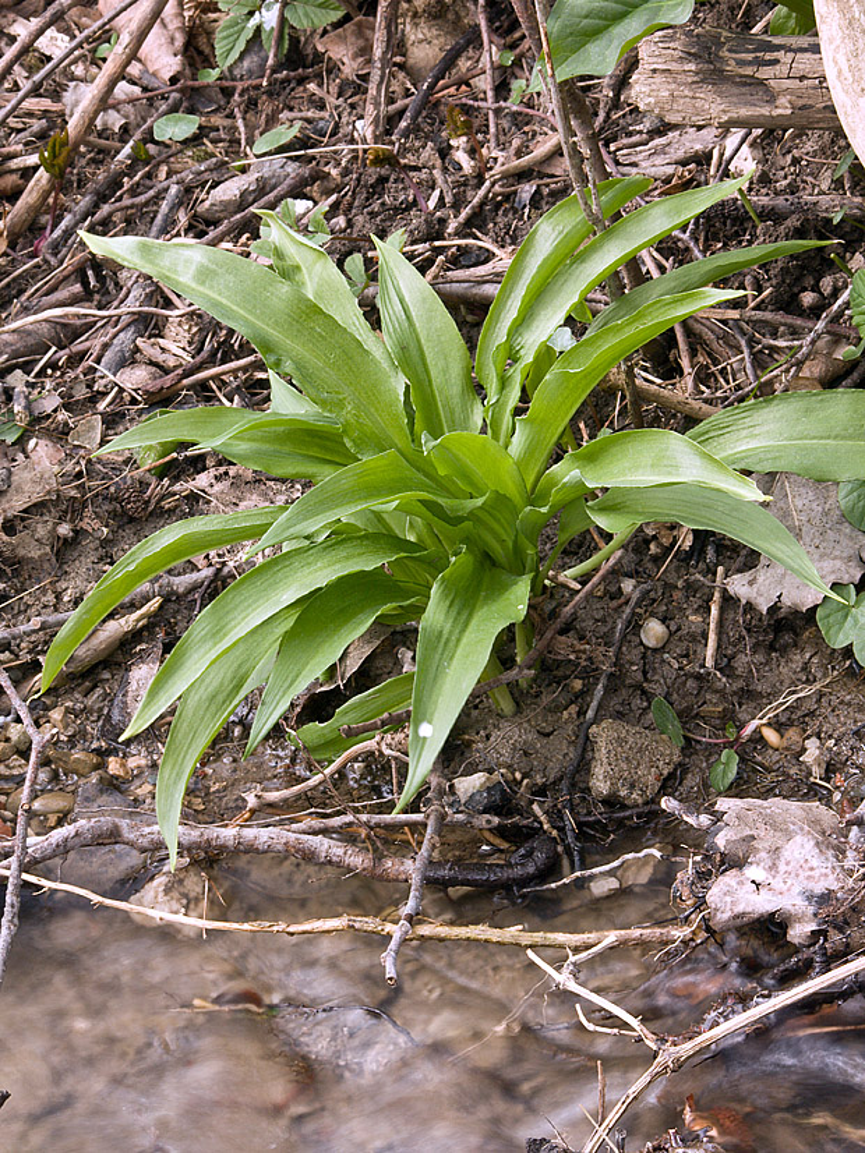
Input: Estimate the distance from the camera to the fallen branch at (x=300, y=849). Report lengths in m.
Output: Roughly 0.608 meters from the viewpoint.
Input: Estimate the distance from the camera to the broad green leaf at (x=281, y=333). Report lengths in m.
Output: Roughly 0.581 meters from the viewpoint.
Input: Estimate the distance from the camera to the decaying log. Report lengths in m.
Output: Roughly 0.625 meters from the viewpoint.
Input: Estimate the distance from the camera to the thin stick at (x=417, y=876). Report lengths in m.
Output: Roughly 0.552 meters from the viewpoint.
